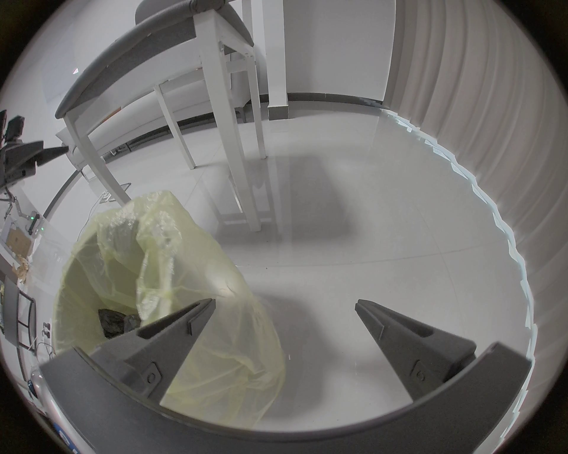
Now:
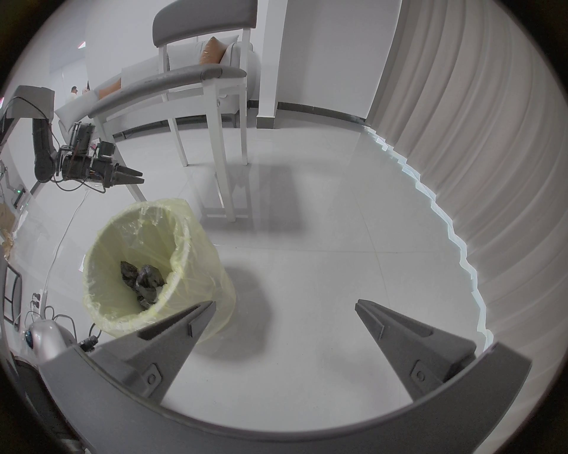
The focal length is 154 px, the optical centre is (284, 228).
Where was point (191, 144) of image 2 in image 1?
[198, 146]
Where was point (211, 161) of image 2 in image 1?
[222, 159]
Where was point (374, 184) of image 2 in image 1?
[414, 169]
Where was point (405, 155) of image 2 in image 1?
[433, 134]
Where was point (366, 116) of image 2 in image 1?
[382, 98]
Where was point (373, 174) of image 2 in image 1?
[410, 158]
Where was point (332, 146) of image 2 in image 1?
[357, 130]
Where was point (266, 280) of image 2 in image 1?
[316, 312]
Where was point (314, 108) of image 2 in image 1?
[326, 95]
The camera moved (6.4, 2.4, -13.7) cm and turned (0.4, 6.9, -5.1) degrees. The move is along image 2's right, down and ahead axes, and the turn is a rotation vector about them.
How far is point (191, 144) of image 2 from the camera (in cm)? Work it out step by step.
Same point in image 1: (198, 146)
Lens distortion: too large to triangulate
Depth ≈ 86.1 cm
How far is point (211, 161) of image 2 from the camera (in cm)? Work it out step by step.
Same point in image 1: (222, 159)
Lens distortion: too large to triangulate
Depth ≈ 74.8 cm
